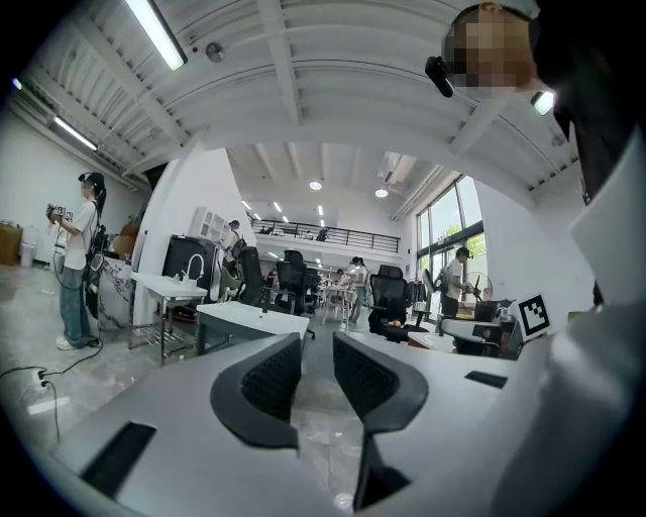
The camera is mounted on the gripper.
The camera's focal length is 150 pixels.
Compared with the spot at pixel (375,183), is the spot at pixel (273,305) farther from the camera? nope
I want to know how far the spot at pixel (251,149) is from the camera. about 5.52 m
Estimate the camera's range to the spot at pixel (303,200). about 7.20 m
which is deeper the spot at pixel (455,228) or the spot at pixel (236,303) the spot at pixel (455,228)
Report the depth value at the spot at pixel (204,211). about 2.67 m
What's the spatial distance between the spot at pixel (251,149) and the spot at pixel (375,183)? about 5.68 m
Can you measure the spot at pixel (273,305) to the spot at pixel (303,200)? about 6.52 m
